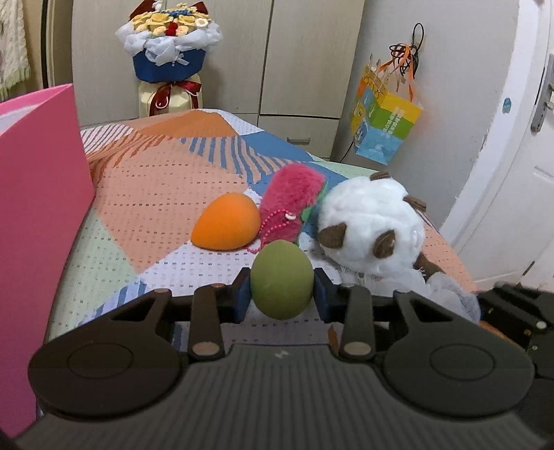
Where along the depth axis is the flower bouquet at (x=170, y=45), counting from the camera, in mm? Return JSON. Answer: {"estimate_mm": 448}
Along the viewing direction, how far away is the pink fluffy toy at (x=294, y=197), in mm? Return JSON. Answer: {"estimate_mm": 181}
How far does the surface at (x=209, y=84) lie from the point of view of this shot, in mm? Return JSON. Answer: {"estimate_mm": 785}
Depth to the white plush panda at (x=371, y=222), please. (in mm) Return JSON. Answer: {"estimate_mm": 156}
Give me the direct distance from the colourful gift bag at (x=384, y=128) to the pink fluffy toy at (x=294, y=197). (in mm) Return JSON. Answer: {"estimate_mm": 522}
Quick one: depth of the patterned bedspread at (x=166, y=180), in mm? Return JSON. Answer: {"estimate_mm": 219}
Ranking the orange egg-shaped sponge at (x=227, y=222) and the colourful gift bag at (x=384, y=128) by distance from the camera, which comes out farther? Return JSON. Answer: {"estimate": "colourful gift bag"}
